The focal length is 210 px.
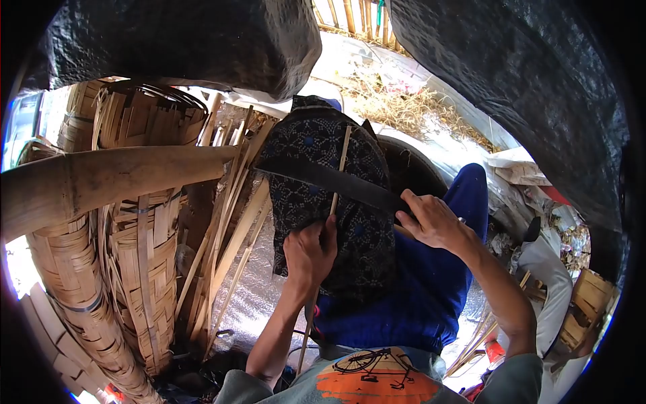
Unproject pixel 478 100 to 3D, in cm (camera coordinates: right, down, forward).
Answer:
(44.3, -25.9, 40.1)

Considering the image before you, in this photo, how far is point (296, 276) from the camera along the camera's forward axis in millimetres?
289

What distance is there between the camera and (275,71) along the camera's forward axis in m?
0.520

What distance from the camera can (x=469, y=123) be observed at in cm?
85.4

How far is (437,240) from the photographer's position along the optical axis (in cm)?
29.2

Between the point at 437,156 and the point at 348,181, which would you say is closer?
the point at 348,181

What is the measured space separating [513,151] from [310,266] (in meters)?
1.073

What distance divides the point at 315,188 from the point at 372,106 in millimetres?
741

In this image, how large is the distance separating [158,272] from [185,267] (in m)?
0.185

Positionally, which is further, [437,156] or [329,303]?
[437,156]

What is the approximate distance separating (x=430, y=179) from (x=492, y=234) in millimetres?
809

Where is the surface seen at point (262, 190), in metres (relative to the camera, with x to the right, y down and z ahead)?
(-0.135, -0.007, 0.479)

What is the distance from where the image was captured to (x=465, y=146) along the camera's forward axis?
2.898 ft

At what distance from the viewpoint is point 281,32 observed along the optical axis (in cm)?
40.1

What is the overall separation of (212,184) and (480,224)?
2.370 ft

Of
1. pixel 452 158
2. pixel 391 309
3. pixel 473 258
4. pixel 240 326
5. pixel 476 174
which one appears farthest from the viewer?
pixel 452 158

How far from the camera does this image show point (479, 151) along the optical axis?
0.865 metres

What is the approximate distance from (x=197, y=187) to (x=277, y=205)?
1.209ft

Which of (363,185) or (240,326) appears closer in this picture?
(363,185)

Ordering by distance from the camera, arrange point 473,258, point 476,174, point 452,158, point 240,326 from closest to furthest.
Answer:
point 473,258
point 476,174
point 240,326
point 452,158

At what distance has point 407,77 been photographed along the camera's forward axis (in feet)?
2.801

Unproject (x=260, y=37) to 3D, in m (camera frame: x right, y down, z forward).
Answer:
(-0.134, -0.357, 0.359)

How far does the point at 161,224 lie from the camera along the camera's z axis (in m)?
0.403
